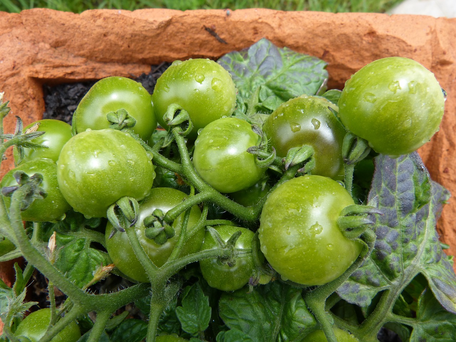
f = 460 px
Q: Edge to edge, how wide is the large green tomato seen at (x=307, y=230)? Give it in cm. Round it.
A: approx. 3 centimetres
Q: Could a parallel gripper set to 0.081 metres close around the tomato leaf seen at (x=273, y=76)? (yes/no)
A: yes
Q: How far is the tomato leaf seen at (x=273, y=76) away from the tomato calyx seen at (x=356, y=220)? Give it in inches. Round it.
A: approx. 4 inches
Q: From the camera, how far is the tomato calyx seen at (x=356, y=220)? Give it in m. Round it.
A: approx. 0.14 metres
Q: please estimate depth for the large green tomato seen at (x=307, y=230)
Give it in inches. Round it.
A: approx. 5 inches
